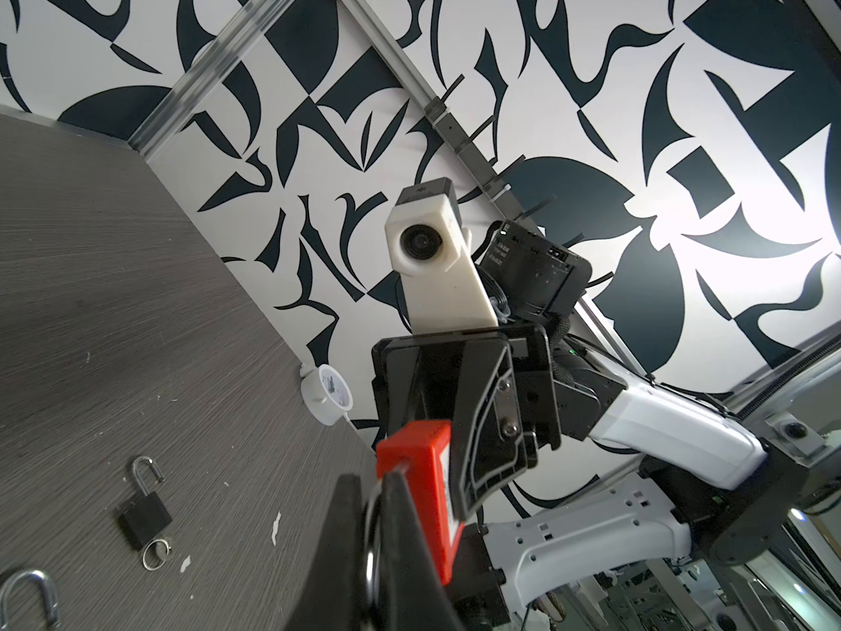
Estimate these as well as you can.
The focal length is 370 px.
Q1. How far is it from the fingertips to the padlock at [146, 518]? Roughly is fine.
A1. 28 centimetres

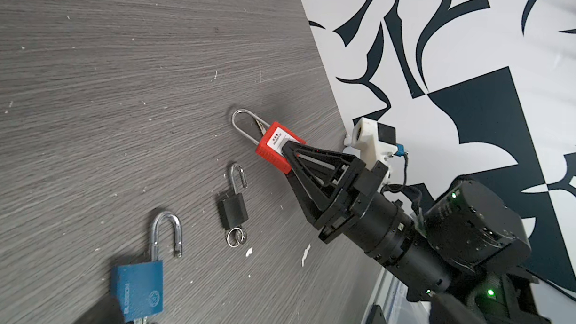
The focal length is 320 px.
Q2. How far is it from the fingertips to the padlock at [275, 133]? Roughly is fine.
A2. 27 centimetres

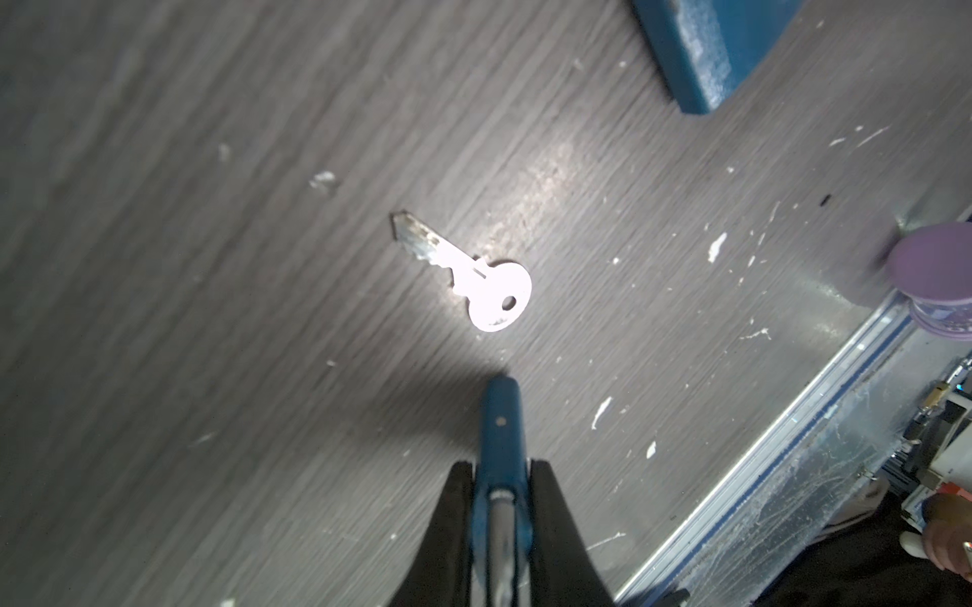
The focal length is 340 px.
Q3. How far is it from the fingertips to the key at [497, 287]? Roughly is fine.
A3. 5 centimetres

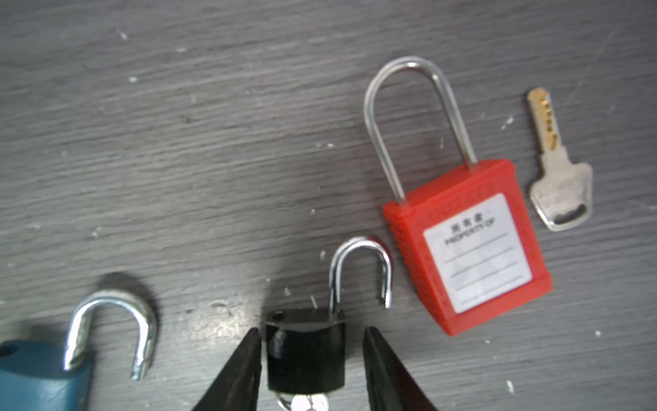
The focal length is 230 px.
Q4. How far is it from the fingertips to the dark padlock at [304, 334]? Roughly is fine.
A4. 1 centimetre

